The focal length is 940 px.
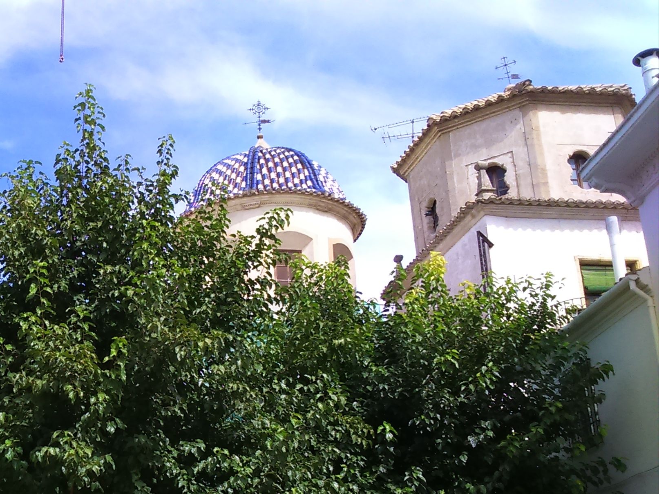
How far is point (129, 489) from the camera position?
852 centimetres

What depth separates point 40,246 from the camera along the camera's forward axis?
29.9 feet

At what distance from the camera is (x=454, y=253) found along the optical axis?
55.5 feet

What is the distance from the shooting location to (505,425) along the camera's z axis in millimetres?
11149

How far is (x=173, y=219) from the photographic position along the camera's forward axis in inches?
393

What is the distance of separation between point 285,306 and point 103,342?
3.10m

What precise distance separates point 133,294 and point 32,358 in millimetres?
1034

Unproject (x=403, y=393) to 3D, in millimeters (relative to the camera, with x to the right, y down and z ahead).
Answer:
(877, 1738, 11133)

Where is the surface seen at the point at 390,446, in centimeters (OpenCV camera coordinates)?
(70, 228, 1075)

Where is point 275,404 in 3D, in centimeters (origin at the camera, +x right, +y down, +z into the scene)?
(-55, 163, 968)

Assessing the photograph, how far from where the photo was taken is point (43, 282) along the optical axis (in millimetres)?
8718

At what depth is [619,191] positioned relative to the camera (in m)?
10.9

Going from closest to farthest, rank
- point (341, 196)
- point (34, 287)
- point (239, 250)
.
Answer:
point (34, 287)
point (239, 250)
point (341, 196)

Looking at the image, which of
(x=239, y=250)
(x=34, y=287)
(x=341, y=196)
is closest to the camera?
(x=34, y=287)

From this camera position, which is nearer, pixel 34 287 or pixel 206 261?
pixel 34 287

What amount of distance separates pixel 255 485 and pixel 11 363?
2.59 meters

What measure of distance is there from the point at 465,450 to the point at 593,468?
147cm

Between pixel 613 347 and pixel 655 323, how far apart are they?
43.8 inches

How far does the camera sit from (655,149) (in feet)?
33.3

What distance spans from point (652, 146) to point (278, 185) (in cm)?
1039

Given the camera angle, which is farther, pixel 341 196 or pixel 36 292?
pixel 341 196

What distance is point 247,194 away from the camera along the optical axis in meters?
19.1

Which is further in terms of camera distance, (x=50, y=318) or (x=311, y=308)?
(x=311, y=308)
